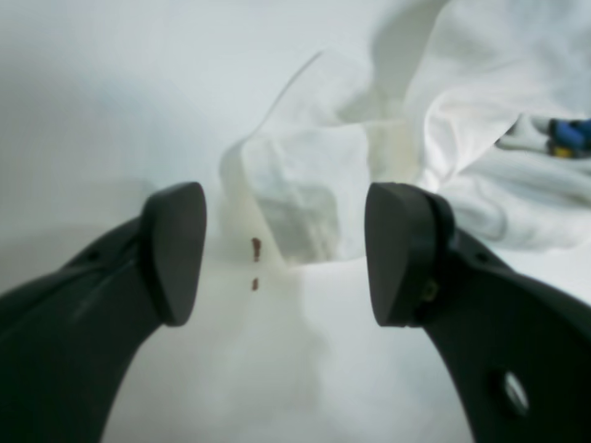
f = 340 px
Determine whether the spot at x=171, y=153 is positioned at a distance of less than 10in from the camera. Yes
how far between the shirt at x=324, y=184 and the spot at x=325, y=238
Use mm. 25mm
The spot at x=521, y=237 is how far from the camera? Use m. 0.167m
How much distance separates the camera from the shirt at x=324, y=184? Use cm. 15.5cm
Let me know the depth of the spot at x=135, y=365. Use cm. 12.5cm
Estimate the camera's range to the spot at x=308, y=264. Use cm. 14.8cm
